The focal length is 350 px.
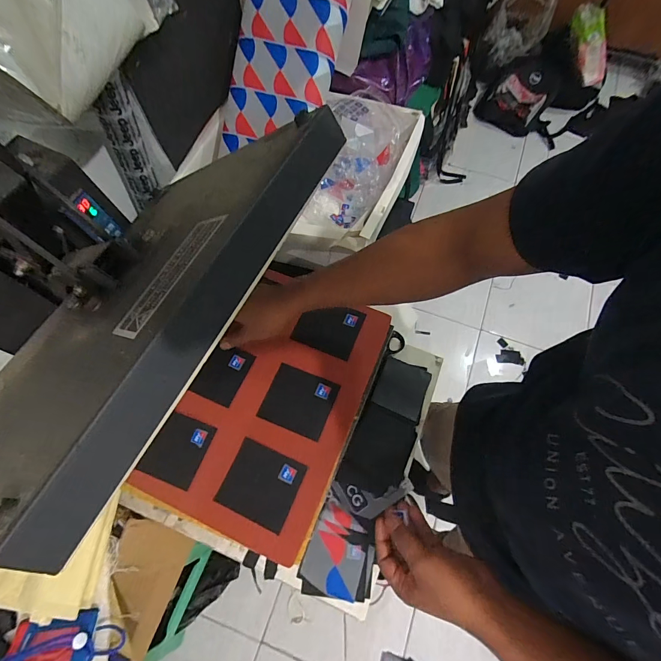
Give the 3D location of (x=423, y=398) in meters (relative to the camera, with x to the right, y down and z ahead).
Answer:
(0.175, 0.128, 0.660)

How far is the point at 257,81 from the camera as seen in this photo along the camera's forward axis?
65.1cm

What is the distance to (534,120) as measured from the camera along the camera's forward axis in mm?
1724

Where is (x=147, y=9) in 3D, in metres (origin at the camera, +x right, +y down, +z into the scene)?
(-0.244, -0.429, 0.471)

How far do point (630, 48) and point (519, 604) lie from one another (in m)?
2.52

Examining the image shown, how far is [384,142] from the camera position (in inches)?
31.04

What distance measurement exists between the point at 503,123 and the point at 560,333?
1.10 metres

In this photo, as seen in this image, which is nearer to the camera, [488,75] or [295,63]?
[295,63]

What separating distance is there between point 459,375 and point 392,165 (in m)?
0.90

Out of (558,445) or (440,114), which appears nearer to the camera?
(558,445)

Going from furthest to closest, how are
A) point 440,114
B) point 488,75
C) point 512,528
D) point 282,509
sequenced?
point 488,75
point 440,114
point 282,509
point 512,528

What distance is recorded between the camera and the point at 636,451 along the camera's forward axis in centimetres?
22.5

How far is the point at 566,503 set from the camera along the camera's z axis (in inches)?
10.85

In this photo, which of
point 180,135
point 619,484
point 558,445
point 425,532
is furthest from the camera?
point 180,135

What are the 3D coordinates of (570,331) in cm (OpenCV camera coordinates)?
(88.2, 0.3, 129.7)

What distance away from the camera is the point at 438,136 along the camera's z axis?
1.40 metres

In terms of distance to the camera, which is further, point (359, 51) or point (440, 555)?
point (359, 51)

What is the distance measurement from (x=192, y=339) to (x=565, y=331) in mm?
1428

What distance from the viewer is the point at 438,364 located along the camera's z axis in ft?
2.29

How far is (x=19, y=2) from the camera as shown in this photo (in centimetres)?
35.8

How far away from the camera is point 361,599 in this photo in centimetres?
55.0

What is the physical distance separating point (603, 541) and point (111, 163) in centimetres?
90.2

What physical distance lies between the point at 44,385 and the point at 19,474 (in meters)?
0.11
